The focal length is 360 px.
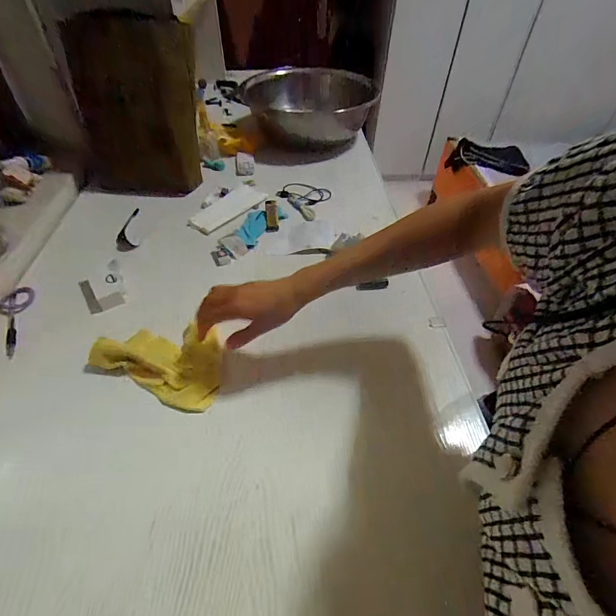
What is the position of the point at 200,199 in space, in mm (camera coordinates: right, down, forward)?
(-233, -235, 777)

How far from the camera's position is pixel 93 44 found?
0.646 m

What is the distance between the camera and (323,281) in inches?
17.08

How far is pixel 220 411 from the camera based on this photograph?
0.464 m

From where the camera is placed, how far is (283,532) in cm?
38.6

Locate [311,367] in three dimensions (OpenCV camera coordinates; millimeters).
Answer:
(5, 84, 505)

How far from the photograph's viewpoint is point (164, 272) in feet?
2.388

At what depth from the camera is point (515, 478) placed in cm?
21.7

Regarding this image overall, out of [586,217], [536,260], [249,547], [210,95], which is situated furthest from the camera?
[210,95]

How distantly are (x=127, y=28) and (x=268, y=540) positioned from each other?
80.1 cm

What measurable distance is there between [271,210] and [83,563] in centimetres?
64.2

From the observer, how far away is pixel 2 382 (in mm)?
545

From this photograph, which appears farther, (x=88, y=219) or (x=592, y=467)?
(x=88, y=219)

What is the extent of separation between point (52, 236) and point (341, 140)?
0.751 meters

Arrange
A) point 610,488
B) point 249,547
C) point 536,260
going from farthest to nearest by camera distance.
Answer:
point 249,547 → point 536,260 → point 610,488

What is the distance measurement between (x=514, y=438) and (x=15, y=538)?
56.7 centimetres

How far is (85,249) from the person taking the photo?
0.740 m

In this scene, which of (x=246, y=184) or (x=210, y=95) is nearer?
(x=246, y=184)

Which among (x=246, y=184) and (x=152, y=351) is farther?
(x=246, y=184)

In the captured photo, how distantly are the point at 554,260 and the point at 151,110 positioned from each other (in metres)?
0.828

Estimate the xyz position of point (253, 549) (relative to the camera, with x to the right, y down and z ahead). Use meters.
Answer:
(-0.056, 0.251, 0.372)

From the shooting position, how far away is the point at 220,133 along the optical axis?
0.977 meters

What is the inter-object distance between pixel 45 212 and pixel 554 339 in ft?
2.935
